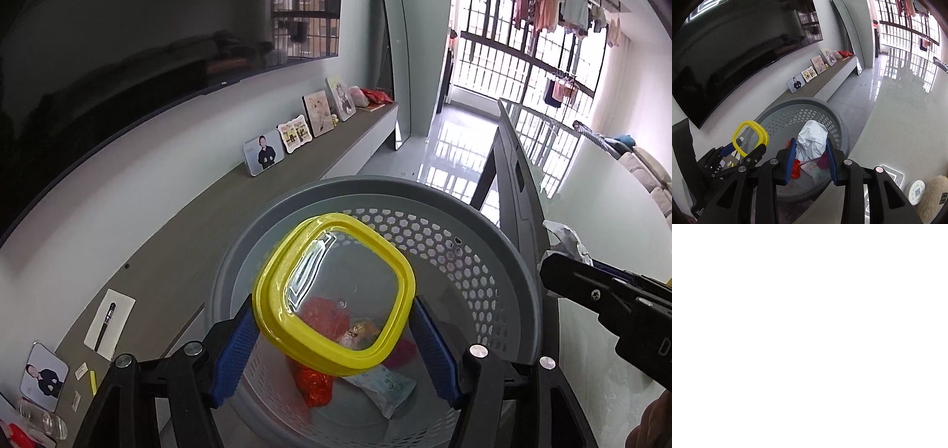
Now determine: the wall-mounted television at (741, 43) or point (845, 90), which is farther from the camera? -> Farther: point (845, 90)
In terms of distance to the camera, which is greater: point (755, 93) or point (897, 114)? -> Looks like point (755, 93).
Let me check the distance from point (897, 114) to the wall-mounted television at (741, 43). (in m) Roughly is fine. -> I'd say 0.82 metres.
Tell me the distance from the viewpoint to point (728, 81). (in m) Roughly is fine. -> About 0.48 metres.
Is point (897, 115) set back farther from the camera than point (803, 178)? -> No
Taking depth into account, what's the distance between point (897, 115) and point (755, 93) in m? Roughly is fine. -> Best guess: 0.86 metres.
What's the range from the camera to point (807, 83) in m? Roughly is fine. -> The camera is 0.98 metres from point (807, 83).
